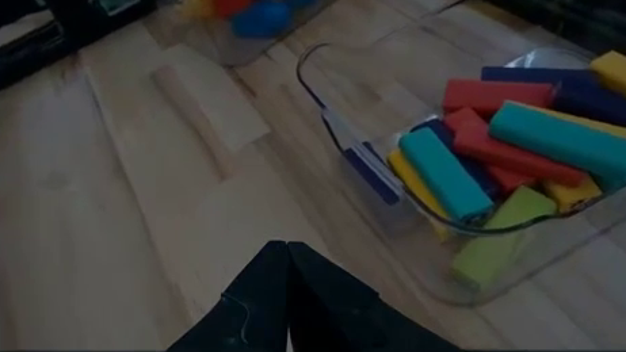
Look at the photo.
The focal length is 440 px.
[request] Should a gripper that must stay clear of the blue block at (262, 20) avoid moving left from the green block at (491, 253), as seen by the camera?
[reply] yes
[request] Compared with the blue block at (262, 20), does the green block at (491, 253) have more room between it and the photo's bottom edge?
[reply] no
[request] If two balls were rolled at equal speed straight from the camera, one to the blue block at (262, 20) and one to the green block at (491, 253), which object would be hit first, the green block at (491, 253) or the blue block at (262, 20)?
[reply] the green block
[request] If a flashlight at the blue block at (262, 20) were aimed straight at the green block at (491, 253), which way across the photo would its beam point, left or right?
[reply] right
